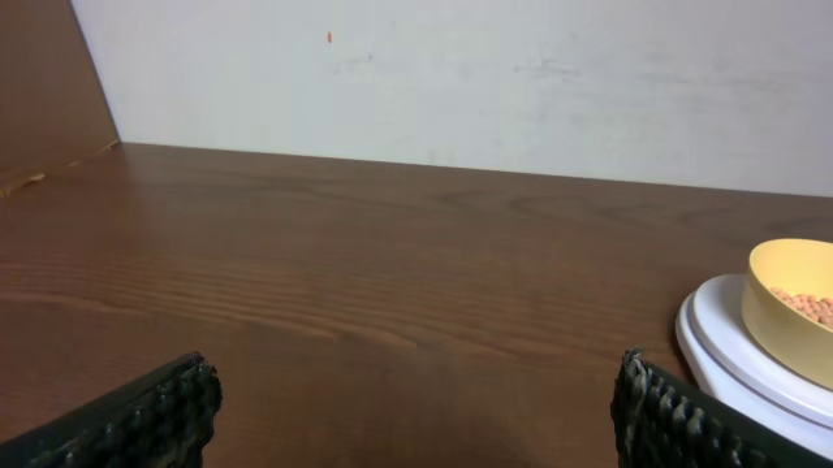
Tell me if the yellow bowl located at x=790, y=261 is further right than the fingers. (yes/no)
yes
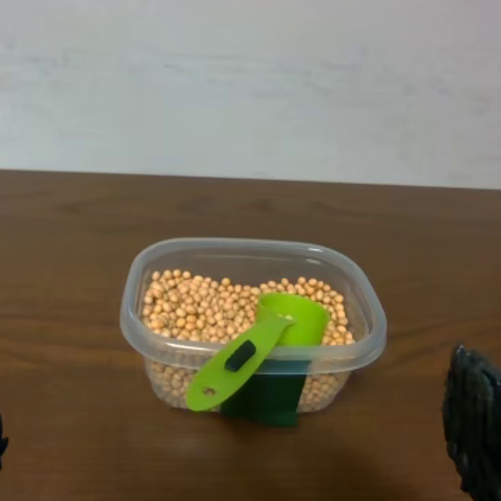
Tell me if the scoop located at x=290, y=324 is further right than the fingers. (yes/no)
yes
